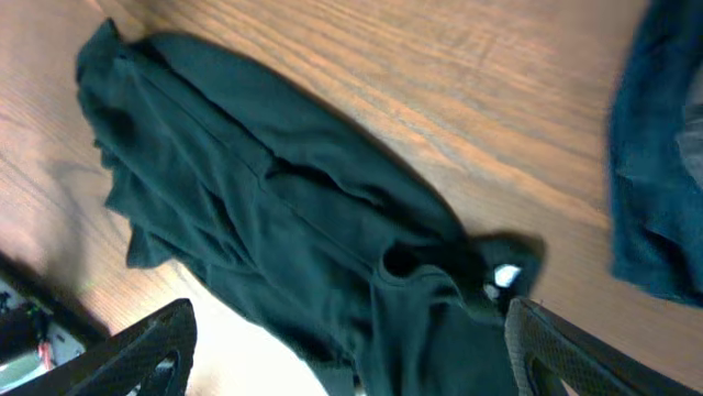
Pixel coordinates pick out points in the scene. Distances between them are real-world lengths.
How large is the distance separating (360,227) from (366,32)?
17.2 cm

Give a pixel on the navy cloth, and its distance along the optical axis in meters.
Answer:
(659, 165), 0.224 meters

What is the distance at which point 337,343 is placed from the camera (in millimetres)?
335

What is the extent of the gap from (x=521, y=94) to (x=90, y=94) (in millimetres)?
451

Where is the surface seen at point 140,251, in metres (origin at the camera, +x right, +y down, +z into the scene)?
(-0.238, 0.063, 0.406)

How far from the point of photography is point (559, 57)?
0.27 meters

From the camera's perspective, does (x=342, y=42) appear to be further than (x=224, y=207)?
No

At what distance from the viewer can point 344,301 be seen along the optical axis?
301 millimetres

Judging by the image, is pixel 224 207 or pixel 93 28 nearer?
pixel 224 207

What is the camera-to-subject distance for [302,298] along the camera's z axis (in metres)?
0.32

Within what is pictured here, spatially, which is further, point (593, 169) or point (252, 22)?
point (252, 22)

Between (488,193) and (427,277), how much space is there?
8.8 cm

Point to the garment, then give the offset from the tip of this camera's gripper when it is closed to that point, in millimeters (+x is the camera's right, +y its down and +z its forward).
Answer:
[297, 220], offset (-45, -13, 226)

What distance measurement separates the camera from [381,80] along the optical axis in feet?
1.03

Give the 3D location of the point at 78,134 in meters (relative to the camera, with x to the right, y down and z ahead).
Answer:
(-0.343, -0.078, 0.450)

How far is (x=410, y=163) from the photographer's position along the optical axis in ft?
1.03

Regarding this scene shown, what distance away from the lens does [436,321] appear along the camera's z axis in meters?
0.28

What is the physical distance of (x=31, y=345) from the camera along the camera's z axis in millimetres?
456

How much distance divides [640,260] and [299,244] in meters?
0.25
